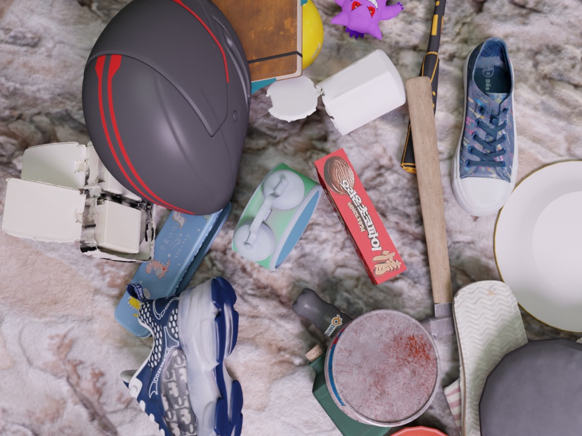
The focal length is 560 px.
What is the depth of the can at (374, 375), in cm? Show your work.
Edges: (383, 309), (383, 426)
Actual span parallel to the image plane ≈ 13.8 cm
Span in pixels = 426 - 309 = 117 px
Depth = focal length * actual span / span in pixels = 560 * 13.8 / 117 = 66.1 cm
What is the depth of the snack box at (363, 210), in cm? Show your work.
Edges: (326, 155), (391, 278)
Actual span parallel to the image plane ≈ 16.8 cm
Span in pixels = sqrt((391 - 326)^2 + (278 - 155)^2) = 139 px
Depth = focal length * actual span / span in pixels = 560 * 16.8 / 139 = 67.7 cm
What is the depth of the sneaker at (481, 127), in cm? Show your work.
Edges: (485, 40), (484, 215)
Actual span parallel to the image plane ≈ 22.6 cm
Span in pixels = sqrt((485 - 484)^2 + (215 - 40)^2) = 175 px
Depth = focal length * actual span / span in pixels = 560 * 22.6 / 175 = 72.3 cm
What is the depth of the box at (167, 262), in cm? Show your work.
Edges: (226, 206), (149, 335)
Actual span parallel to the image plane ≈ 19.2 cm
Span in pixels = sqrt((226 - 149)^2 + (335 - 206)^2) = 150 px
Depth = focal length * actual span / span in pixels = 560 * 19.2 / 150 = 71.7 cm
